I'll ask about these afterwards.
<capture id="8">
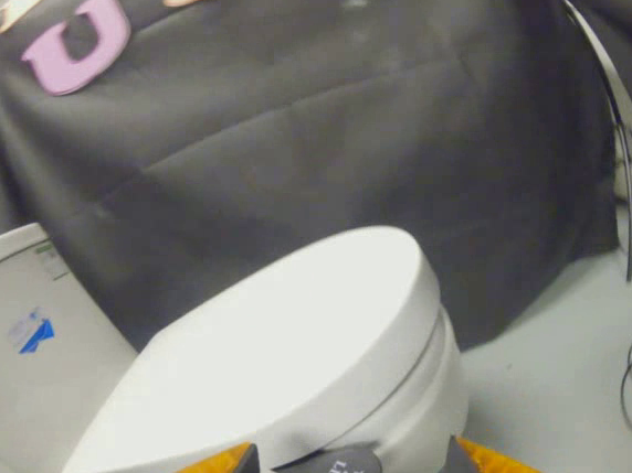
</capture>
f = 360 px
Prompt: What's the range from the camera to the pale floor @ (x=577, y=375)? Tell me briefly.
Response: Roughly 0.548 meters.

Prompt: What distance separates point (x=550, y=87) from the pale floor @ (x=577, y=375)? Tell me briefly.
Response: 0.722 meters or so.

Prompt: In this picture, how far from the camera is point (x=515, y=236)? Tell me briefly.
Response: Depth: 0.714 meters.

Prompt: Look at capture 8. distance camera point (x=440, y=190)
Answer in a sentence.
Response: Point (x=440, y=190) sits about 0.683 meters away.

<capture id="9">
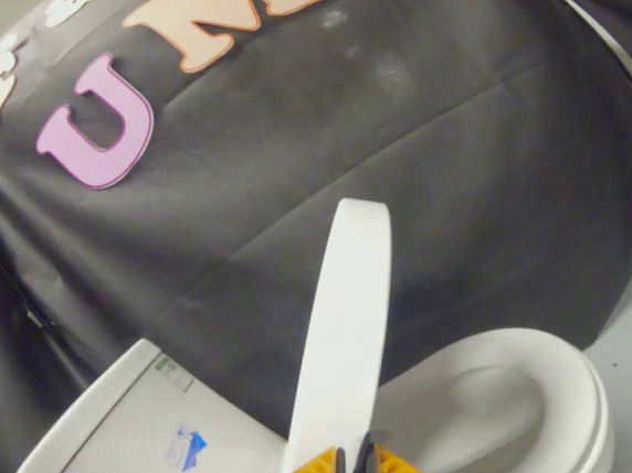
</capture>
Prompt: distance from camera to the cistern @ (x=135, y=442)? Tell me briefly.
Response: Approximately 0.320 meters.

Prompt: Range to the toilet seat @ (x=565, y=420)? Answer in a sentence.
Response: That's 0.224 meters.

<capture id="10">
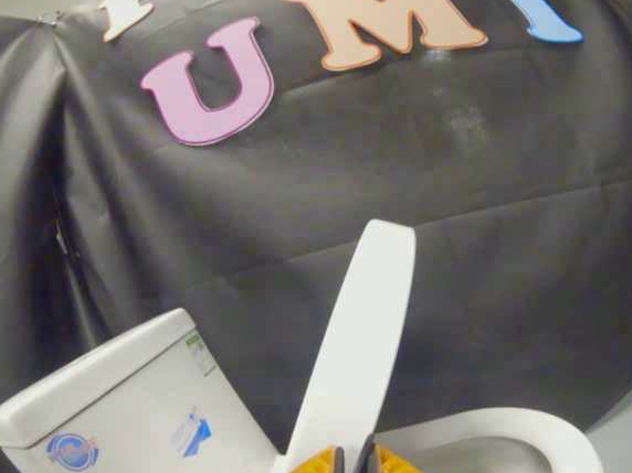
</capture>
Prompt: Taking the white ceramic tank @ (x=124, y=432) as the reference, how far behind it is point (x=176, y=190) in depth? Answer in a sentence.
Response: Depth difference is 0.513 meters.

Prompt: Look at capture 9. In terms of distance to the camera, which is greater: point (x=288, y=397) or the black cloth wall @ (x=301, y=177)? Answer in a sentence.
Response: The more distant is point (x=288, y=397).

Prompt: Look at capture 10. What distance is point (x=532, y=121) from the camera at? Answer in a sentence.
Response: It's about 0.610 meters away.

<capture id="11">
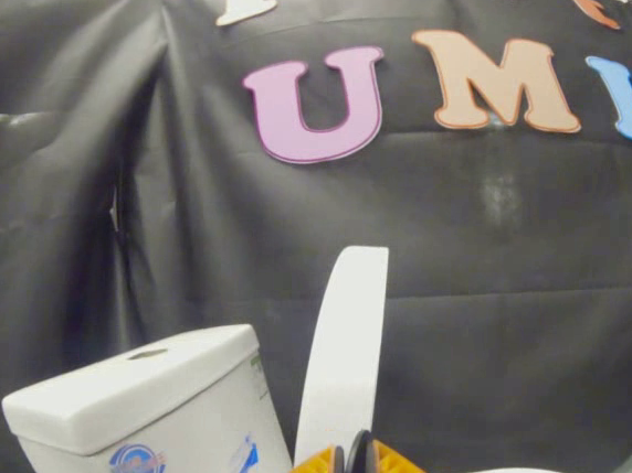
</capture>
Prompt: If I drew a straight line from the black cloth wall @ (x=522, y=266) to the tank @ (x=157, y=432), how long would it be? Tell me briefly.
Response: About 0.701 meters.

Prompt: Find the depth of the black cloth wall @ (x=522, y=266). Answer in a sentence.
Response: That's 0.649 meters.

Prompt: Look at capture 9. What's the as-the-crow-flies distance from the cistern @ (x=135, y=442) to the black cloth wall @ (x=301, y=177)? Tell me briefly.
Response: Approximately 0.569 meters.

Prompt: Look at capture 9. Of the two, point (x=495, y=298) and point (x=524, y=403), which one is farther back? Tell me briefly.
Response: point (x=495, y=298)

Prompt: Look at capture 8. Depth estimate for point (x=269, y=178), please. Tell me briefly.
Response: Depth: 0.695 meters.

